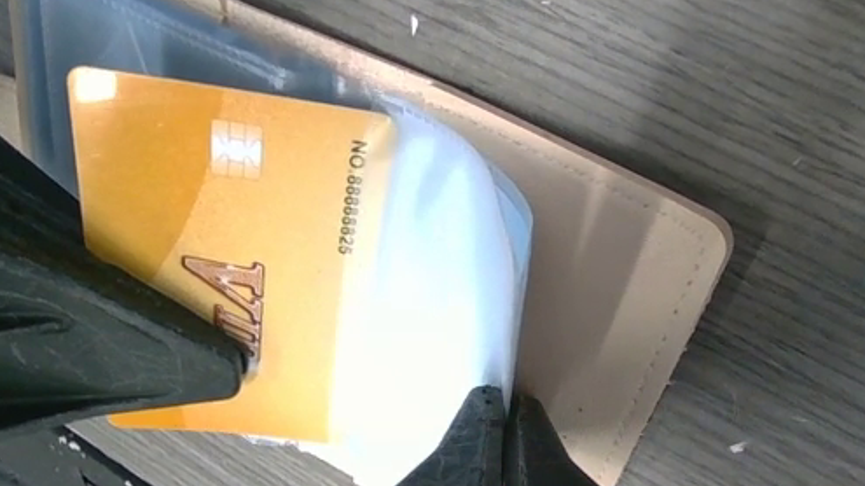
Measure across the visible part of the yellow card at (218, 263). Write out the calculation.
Real size ≈ 5.2 cm
Edge pixels: (88, 244), (366, 286)
Apparent size = √((366 − 88)² + (286 − 244)²) = 281 px
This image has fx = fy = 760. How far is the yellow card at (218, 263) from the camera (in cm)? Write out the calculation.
Distance from the camera = focal length × real size ÷ apparent size = 760 × 5.2 ÷ 281 = 14.1 cm
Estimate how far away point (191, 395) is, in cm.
16.1
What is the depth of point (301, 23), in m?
0.14
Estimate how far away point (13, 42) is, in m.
0.16
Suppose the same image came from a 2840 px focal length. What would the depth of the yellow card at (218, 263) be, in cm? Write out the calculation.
Distance from the camera = focal length × real size ÷ apparent size = 2840 × 5.2 ÷ 281 = 52.6 cm
